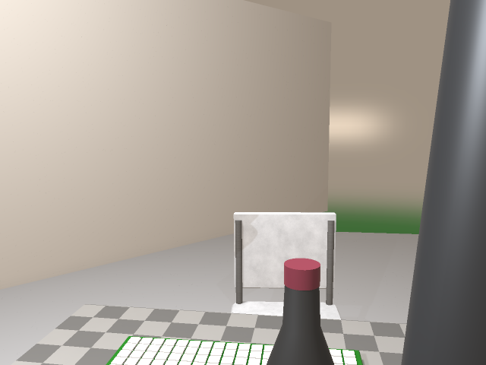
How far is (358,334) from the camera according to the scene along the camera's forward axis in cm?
69.0

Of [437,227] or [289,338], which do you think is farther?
[289,338]

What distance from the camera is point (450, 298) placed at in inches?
6.15

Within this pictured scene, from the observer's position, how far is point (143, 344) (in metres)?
0.633

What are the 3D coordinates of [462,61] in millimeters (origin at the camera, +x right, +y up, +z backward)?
(78, 43, -149)

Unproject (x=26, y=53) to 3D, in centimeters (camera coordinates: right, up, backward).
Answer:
(-160.0, 95.0, -309.7)

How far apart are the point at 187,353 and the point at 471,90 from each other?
1.850 ft

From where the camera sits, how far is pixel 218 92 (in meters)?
4.330

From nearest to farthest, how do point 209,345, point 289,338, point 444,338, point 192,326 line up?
point 444,338 < point 289,338 < point 209,345 < point 192,326

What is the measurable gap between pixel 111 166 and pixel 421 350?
367.1 centimetres

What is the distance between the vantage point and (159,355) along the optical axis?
60.3 cm

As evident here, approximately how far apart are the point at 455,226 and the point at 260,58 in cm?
473.5

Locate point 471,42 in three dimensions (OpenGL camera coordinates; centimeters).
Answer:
(8.0, 4.8, -14.6)

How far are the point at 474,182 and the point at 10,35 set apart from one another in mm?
3525

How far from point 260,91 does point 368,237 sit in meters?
1.991

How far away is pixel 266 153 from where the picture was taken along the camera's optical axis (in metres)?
4.898

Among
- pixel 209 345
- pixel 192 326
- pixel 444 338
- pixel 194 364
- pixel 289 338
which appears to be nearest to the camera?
pixel 444 338

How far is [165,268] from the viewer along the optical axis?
357.5cm

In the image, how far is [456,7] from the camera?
0.154 metres

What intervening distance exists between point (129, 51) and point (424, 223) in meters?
3.801

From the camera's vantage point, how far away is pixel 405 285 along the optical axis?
10.338ft

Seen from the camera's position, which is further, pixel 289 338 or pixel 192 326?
pixel 192 326

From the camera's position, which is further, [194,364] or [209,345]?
[209,345]
